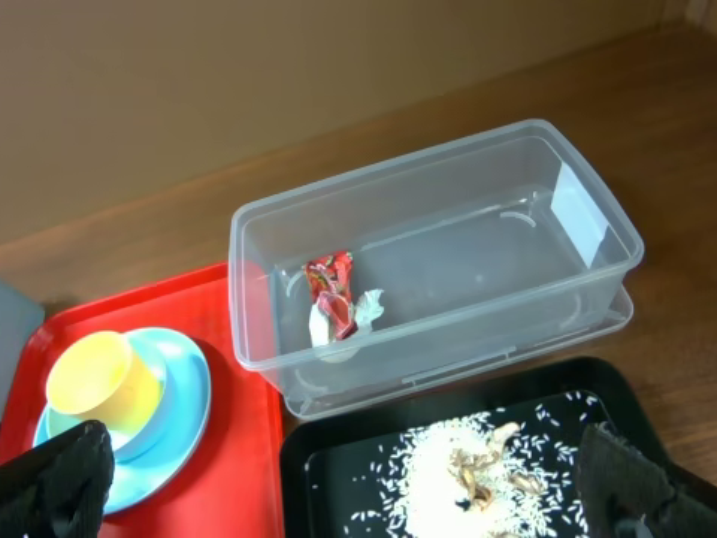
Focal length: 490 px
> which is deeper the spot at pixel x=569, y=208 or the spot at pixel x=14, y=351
The spot at pixel x=14, y=351.
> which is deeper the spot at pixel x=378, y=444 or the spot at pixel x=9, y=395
The spot at pixel x=9, y=395.
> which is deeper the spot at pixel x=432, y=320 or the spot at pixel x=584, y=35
The spot at pixel x=584, y=35.
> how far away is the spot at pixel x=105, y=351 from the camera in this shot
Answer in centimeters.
40.9 centimetres.
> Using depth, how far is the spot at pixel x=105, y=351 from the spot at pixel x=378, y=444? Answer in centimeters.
24.6 centimetres.
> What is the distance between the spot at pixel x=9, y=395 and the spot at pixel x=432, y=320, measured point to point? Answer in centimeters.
45.7 centimetres.
